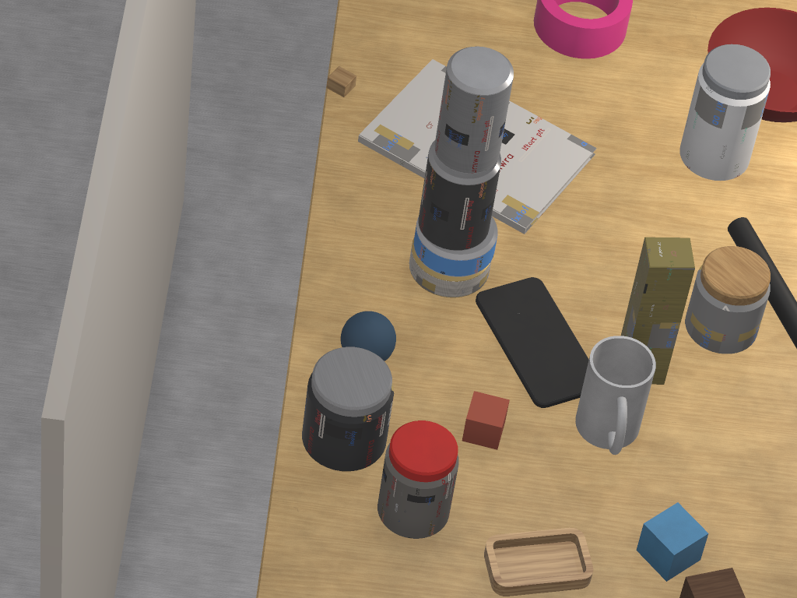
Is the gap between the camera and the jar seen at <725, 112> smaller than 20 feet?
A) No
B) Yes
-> B
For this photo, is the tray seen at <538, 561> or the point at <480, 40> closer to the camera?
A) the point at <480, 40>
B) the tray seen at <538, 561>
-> B
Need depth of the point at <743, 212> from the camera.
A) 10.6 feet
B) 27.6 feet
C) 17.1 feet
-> A
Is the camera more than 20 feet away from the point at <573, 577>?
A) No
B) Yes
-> A
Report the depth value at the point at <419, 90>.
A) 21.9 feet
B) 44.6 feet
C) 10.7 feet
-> C
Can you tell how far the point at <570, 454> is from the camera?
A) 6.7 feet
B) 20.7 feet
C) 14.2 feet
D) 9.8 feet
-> D
